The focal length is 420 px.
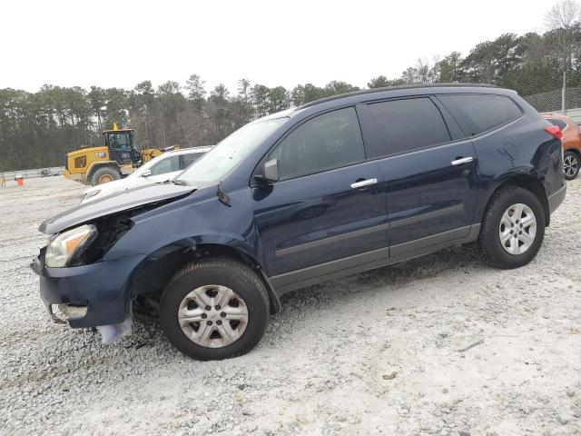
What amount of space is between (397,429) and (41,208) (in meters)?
14.4

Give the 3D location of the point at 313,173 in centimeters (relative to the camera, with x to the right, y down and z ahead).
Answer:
(18, -34, 320)

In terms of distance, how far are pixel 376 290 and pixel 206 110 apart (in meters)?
66.4

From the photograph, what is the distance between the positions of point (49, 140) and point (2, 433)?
87154mm

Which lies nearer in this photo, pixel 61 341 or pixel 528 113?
pixel 61 341

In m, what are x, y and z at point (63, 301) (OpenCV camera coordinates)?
(-1.49, 0.54, 2.74)

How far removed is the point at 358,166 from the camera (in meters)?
3.30

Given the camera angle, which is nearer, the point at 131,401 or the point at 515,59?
the point at 131,401

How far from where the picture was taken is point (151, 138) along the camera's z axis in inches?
2756

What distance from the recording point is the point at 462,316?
3195 mm

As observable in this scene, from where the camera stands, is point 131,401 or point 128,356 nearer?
point 131,401

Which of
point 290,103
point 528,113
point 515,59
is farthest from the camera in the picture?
point 290,103

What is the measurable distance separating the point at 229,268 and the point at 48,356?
5.55 feet

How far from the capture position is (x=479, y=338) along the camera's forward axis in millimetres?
2855

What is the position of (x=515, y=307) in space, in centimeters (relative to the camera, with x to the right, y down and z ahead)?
(173, 69, 323)

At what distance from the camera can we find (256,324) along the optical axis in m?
2.92

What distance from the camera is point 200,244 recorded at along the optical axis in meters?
2.88

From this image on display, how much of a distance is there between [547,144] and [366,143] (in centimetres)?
197

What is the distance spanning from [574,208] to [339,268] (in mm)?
4936

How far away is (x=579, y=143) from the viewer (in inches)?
351

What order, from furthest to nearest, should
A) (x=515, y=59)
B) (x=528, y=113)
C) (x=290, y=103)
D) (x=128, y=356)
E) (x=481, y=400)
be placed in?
(x=290, y=103), (x=515, y=59), (x=528, y=113), (x=128, y=356), (x=481, y=400)

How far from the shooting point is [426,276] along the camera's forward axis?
4.09 meters

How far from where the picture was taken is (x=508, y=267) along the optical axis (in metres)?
3.95
